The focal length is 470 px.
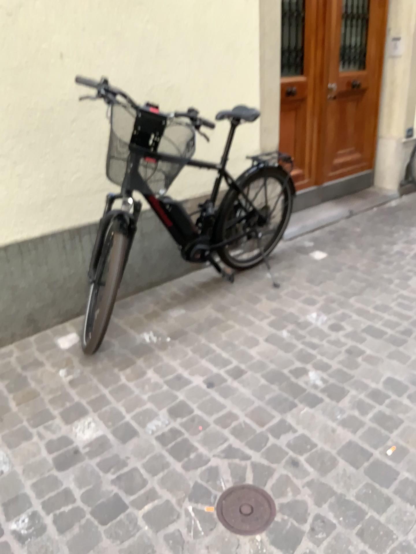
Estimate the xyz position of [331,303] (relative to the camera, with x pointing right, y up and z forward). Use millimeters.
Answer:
(698, -157, 2666)

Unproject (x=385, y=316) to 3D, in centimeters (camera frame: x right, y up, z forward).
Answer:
(95, -22, 251)

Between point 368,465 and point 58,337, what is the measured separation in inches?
63.4

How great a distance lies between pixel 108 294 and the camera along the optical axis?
2.02 m

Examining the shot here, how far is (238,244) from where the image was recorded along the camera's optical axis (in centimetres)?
301

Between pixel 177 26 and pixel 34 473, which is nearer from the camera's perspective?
pixel 34 473

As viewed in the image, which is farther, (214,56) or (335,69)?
(335,69)

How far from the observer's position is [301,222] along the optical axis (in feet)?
12.7

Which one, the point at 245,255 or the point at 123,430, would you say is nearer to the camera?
the point at 123,430

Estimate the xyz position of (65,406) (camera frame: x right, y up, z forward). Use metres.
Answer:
(-0.61, -0.55, 1.97)

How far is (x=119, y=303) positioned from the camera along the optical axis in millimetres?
2699

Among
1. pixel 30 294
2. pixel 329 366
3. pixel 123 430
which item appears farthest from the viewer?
pixel 30 294

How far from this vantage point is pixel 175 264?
118 inches

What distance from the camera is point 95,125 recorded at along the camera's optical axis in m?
2.41

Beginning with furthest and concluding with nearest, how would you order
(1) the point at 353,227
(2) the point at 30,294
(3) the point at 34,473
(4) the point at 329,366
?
(1) the point at 353,227, (2) the point at 30,294, (4) the point at 329,366, (3) the point at 34,473

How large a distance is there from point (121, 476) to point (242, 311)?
1204 millimetres

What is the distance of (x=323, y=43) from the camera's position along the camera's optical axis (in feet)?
11.9

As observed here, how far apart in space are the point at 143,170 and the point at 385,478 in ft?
4.84

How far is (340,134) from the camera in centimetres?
424

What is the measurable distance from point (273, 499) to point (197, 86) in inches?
86.4

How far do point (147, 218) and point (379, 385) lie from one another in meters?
1.52

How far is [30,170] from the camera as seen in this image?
2.25m

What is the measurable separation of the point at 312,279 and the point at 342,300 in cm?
31
